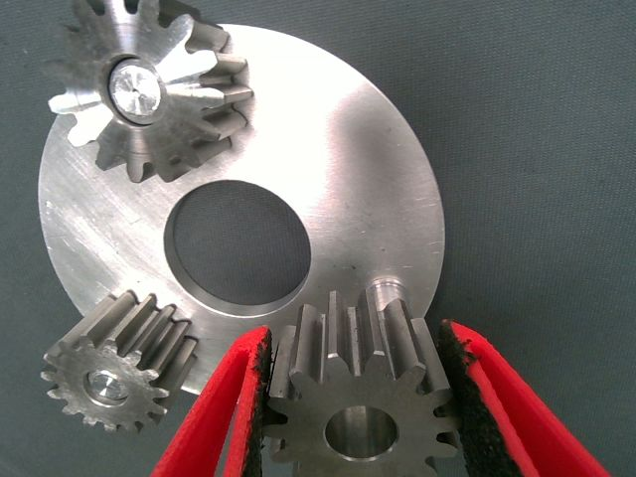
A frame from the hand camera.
How much distance separates the camera from the point at column 215, row 238?
a. 13.4 cm
b. 5.7 cm
c. 8.7 cm
d. 3.7 cm

a

How much distance separates the camera from the point at column 599, row 376?
a. 14.8 cm
b. 27.7 cm

a

How much distance separates the camera from the point at column 246, row 208?
a. 12.9 cm
b. 23.3 cm

a

